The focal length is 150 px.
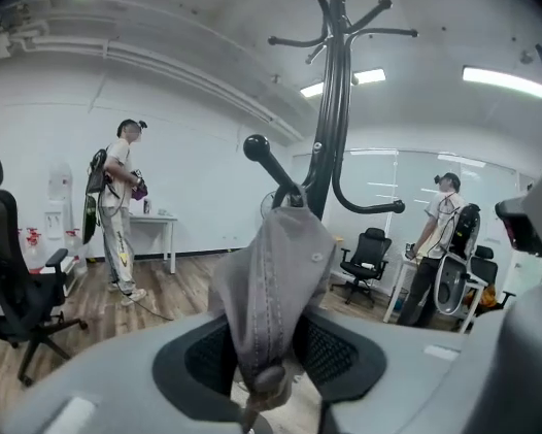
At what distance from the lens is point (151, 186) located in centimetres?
197.0

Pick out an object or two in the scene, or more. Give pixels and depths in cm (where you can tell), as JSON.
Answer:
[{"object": "coat rack", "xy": [328, 126], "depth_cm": 20.7}, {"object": "grey cap", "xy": [273, 279]}]

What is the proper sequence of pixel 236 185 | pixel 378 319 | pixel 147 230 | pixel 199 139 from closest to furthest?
pixel 378 319
pixel 147 230
pixel 199 139
pixel 236 185

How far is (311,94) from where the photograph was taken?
210.7 cm

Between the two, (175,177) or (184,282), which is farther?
(175,177)

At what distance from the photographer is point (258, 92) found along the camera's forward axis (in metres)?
2.705

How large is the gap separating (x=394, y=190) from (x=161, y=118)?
3919 millimetres

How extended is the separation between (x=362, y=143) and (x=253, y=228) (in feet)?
9.521

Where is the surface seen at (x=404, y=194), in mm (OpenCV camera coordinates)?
(2224, -423, 2151)

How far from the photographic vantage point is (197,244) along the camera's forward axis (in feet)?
8.618

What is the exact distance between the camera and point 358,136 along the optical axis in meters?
2.778

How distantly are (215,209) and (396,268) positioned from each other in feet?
10.946

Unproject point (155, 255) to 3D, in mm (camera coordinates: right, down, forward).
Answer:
(-1857, 579, 2084)

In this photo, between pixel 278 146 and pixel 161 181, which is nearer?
pixel 161 181

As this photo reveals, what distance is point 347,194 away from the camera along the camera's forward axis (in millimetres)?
2834

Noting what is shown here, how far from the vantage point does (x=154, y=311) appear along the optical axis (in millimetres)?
1028

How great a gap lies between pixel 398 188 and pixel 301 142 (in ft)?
7.844

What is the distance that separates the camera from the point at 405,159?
2.165 meters
